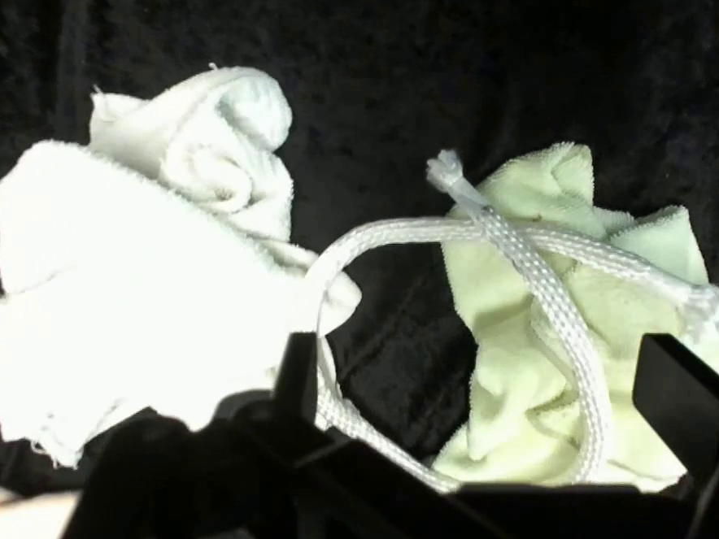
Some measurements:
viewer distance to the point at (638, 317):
27.9 cm.
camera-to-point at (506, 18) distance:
28.8 cm.
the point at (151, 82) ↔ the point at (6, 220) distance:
9.7 cm.
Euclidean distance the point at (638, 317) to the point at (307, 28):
21.1 cm.
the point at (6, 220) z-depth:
28.7 cm.
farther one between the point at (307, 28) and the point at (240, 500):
The point at (307, 28).
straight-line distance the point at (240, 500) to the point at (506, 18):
25.8 cm.
